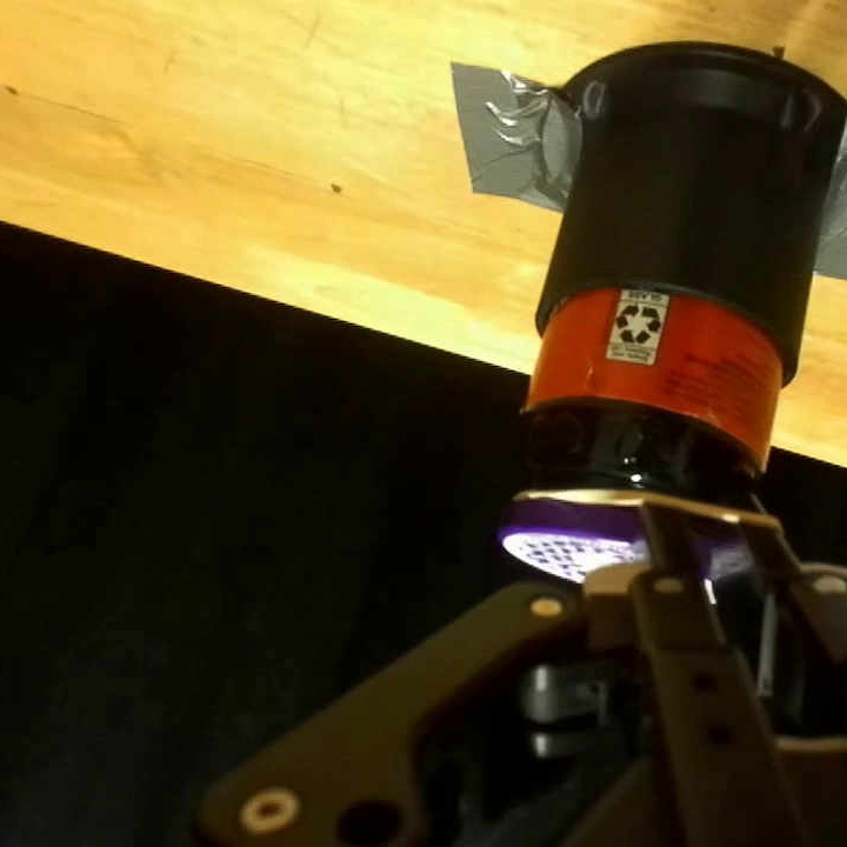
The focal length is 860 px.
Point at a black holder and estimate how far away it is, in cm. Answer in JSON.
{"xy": [691, 200], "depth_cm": 23.1}
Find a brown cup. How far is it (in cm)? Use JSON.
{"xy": [651, 381], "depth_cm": 21.9}
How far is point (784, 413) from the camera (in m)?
0.459
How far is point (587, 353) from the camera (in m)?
0.226
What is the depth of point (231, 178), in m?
0.367
